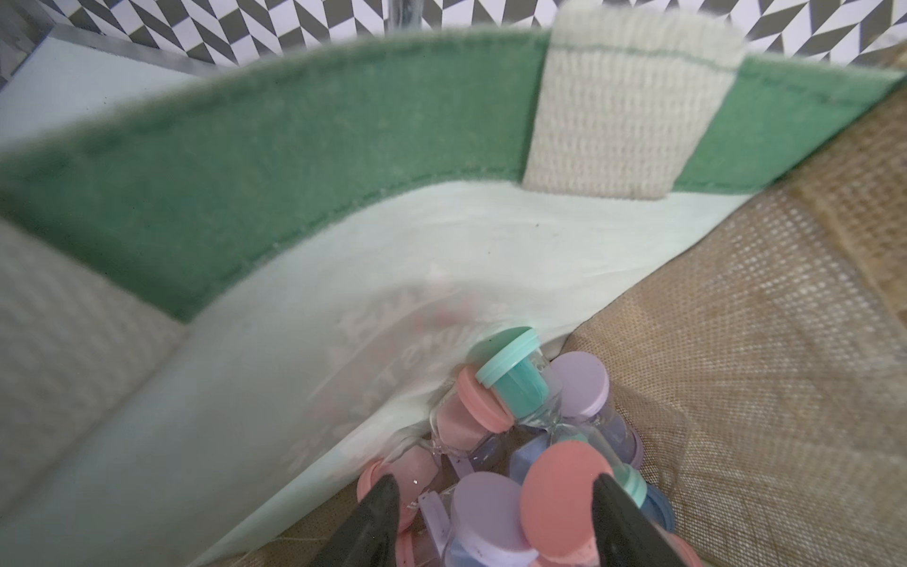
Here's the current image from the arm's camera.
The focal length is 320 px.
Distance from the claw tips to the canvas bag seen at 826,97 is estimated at 12 cm.
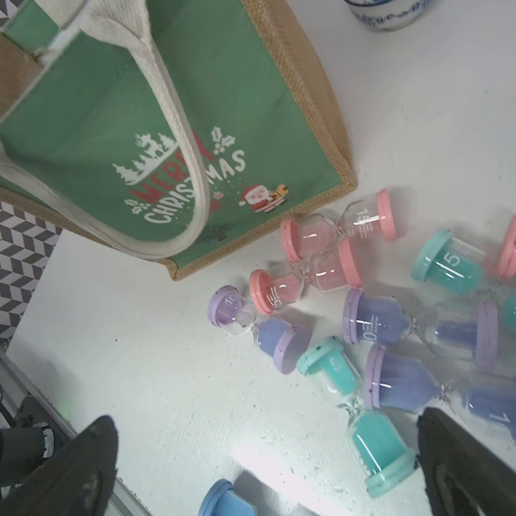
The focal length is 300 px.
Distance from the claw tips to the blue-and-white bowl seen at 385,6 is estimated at 41 cm.
